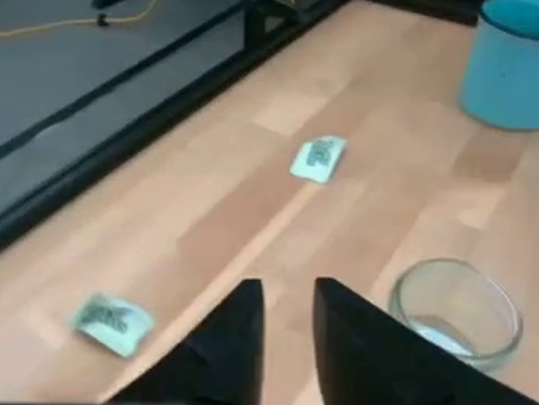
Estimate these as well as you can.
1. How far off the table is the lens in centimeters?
29.0
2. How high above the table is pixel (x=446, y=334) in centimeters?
2.8
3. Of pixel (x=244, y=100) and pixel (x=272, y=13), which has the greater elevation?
pixel (x=272, y=13)
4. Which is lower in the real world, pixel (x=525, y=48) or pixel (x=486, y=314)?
pixel (x=486, y=314)
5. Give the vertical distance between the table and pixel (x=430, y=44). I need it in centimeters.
0.0
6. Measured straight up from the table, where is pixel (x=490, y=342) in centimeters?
3.3
